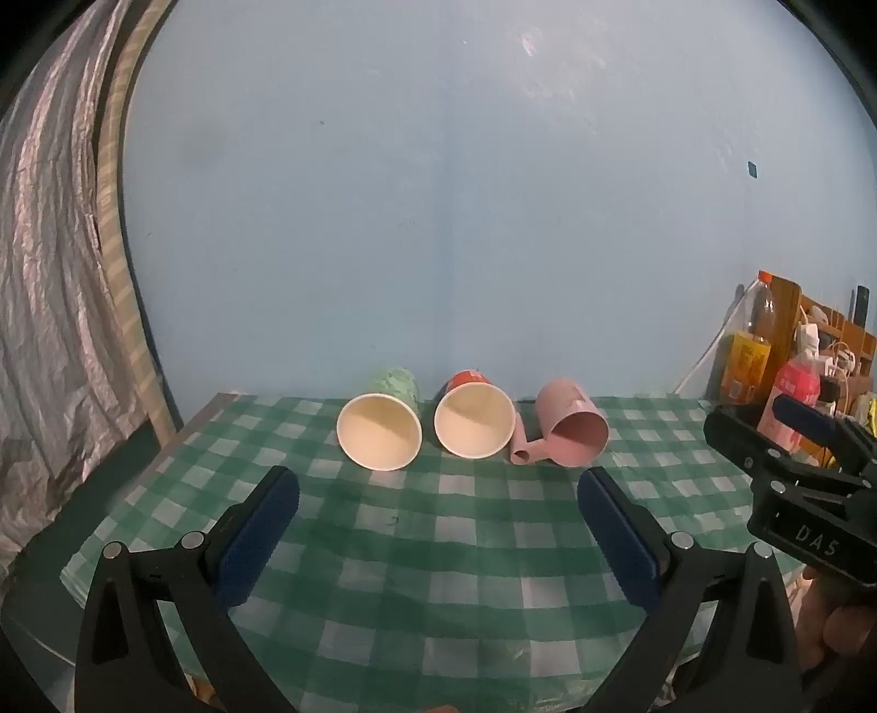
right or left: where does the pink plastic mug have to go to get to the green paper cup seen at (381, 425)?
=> left
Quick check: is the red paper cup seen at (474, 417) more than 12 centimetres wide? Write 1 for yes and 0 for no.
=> 0
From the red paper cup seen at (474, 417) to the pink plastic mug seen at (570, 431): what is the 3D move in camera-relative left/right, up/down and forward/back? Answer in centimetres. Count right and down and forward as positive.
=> 11.2, 1.5, -3.1
